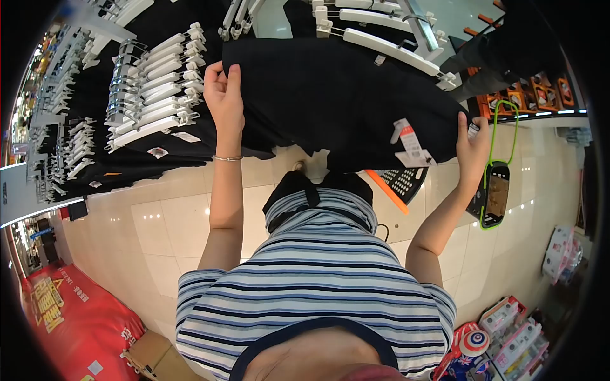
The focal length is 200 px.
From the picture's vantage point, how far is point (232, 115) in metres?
0.24

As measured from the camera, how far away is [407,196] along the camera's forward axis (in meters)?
0.85

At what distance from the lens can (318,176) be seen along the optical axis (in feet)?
4.89

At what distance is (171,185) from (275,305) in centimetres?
186.3

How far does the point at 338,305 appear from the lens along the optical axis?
0.19 m

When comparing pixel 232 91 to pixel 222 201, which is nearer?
pixel 232 91

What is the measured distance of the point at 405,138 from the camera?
0.35 metres

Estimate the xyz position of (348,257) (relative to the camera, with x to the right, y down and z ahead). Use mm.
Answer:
(62, 86, 238)

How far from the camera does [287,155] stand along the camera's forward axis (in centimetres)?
143.9

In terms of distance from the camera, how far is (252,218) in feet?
5.12

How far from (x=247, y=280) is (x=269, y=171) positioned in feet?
4.38

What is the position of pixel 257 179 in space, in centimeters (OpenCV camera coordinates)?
(-33.6, -9.0, 151.7)

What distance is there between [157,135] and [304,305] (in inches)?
23.91

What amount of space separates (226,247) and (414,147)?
1.323ft

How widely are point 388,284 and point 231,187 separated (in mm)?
284

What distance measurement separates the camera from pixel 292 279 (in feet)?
0.71

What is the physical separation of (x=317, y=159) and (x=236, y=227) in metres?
1.16

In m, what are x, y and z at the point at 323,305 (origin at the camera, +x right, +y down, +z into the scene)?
(0.025, 0.127, 0.188)

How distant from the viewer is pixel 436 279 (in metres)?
0.27
